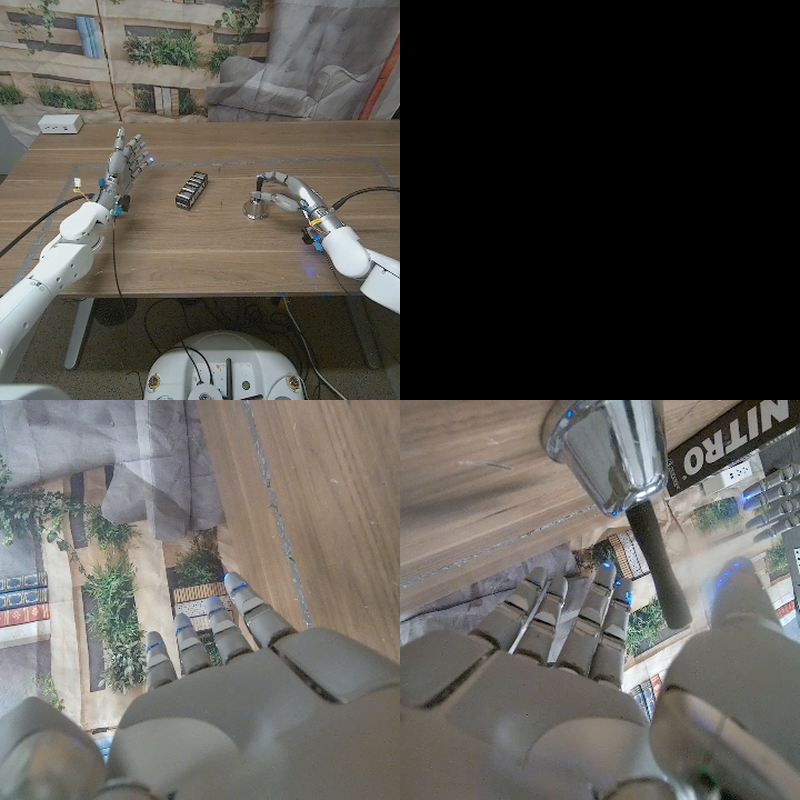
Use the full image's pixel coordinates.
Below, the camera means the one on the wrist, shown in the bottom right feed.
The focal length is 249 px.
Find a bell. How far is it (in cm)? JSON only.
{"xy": [610, 450], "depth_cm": 11.7}
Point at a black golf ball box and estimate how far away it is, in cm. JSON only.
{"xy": [738, 434], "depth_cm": 23.7}
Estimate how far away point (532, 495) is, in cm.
20.9
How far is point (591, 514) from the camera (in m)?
0.418
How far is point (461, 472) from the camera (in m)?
0.131
